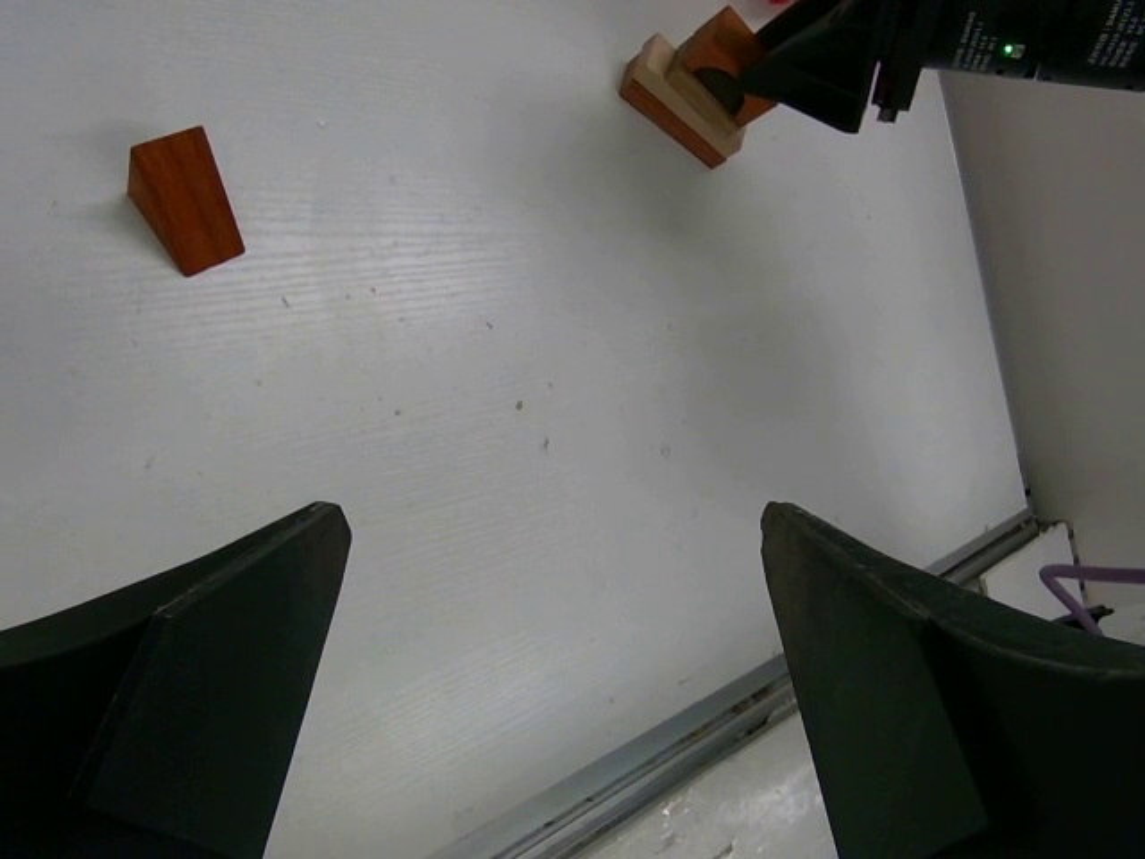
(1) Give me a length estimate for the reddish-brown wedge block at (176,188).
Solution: 0.056 m.
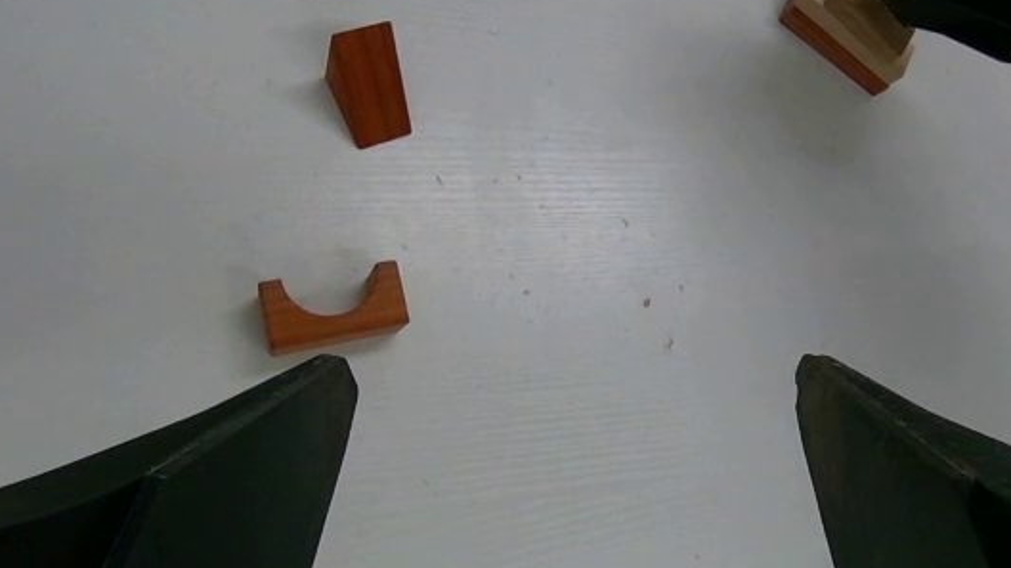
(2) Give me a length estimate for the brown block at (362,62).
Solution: 0.057 m.
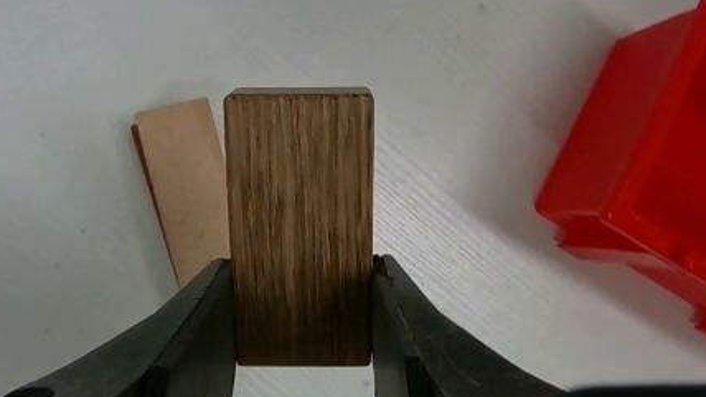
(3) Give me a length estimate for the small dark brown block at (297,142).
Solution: 0.058 m.
